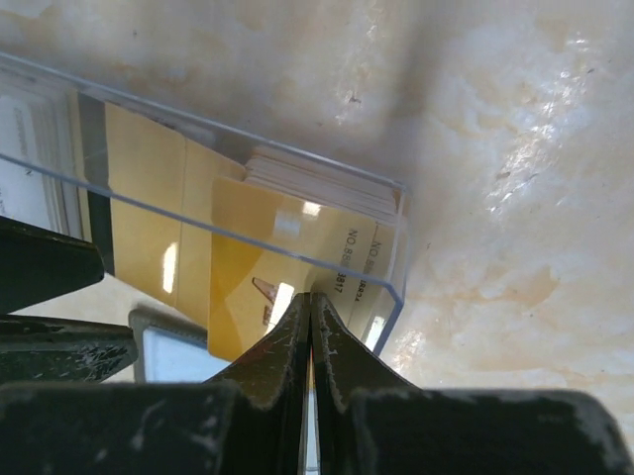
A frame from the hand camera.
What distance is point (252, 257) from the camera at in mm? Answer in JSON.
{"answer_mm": 150}
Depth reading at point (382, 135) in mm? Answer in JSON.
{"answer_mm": 149}
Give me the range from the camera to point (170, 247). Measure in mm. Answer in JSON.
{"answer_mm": 181}
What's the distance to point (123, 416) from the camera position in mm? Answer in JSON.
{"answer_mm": 32}
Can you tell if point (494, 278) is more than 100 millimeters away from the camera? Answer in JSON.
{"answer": true}
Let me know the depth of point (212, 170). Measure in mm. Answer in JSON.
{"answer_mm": 152}
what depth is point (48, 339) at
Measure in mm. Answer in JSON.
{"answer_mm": 99}
